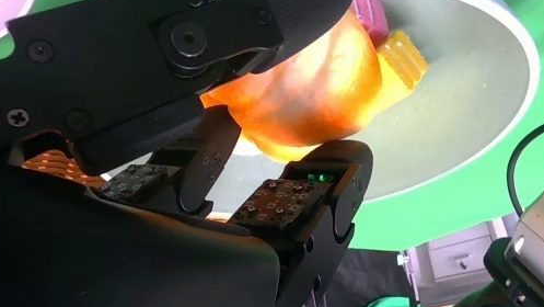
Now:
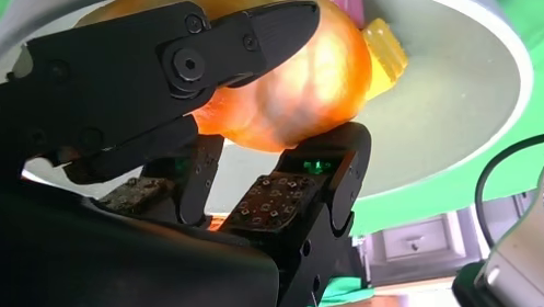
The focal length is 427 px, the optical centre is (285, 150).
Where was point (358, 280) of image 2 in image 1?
[406, 299]
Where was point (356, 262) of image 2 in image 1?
[403, 282]
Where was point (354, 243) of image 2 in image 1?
[399, 262]
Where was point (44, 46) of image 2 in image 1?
on the gripper
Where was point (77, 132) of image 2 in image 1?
on the gripper
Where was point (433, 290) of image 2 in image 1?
out of view
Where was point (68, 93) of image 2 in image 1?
on the gripper
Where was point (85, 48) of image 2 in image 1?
on the gripper
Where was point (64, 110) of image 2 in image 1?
on the gripper
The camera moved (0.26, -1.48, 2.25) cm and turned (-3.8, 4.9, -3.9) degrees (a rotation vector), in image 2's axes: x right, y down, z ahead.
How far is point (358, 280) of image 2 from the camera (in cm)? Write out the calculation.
In image 1: (406, 299)
Lens distortion: small
Without the rotation = (406, 299) rotated by (3.8, -4.9, 3.9) degrees = (356, 272)
Parallax in y = 272 - 280 = -8 px, too small to triangulate
Depth ≈ 128.8 cm
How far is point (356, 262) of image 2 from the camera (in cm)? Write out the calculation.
In image 1: (403, 282)
Lens distortion: small
Without the rotation = (403, 282) rotated by (3.8, -4.9, 3.9) degrees = (355, 256)
Parallax in y = 256 - 262 = -6 px, too small to triangulate
Depth ≈ 130.4 cm
